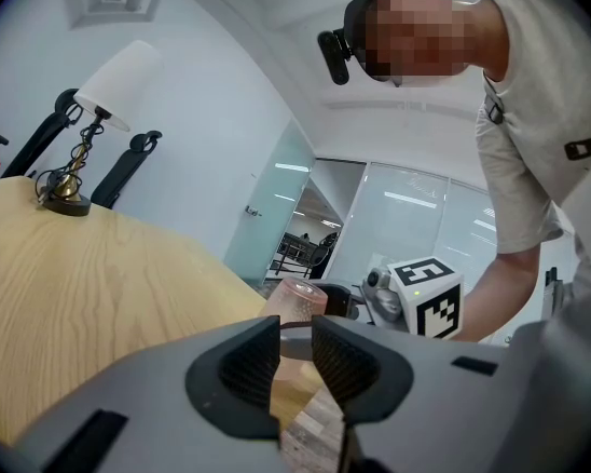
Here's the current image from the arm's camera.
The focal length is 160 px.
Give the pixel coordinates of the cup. (296,297)
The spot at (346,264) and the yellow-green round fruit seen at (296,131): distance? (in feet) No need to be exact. Not in frame
